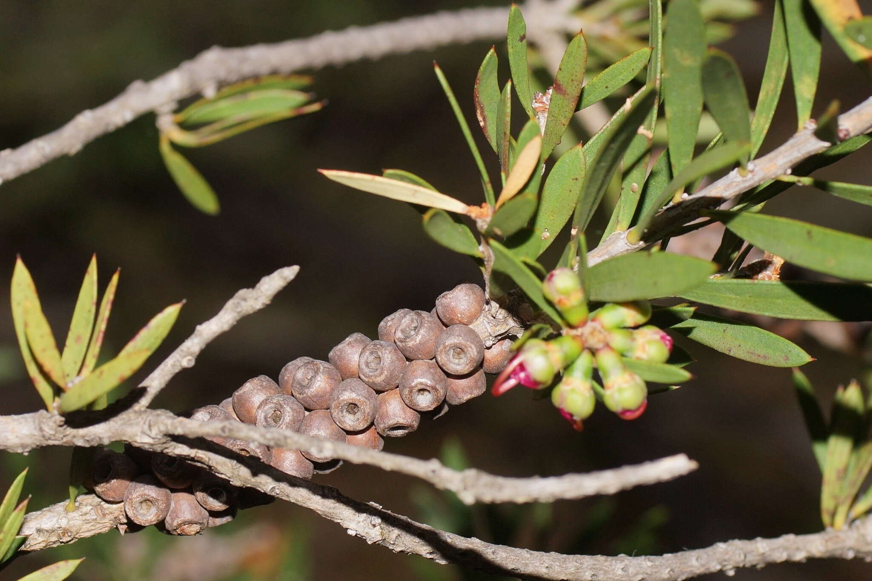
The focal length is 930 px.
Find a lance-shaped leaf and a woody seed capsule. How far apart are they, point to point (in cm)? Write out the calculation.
Lance-shaped leaf: pixel (397, 189), depth ≈ 9.7 cm
Woody seed capsule: pixel (111, 475), depth ≈ 10.8 cm
Difference across the image ≈ 4.7 cm
Depth difference = 10.8 - 9.7 = 1.1 cm
Distance = sqrt(difference across the image^2 + depth difference^2) = sqrt(4.7^2 + 1.1^2) = 4.8 cm
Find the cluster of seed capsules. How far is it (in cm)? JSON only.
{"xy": [315, 408], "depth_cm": 11.1}
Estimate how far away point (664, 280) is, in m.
0.085
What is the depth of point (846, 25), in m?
0.087
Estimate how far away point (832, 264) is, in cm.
8.5
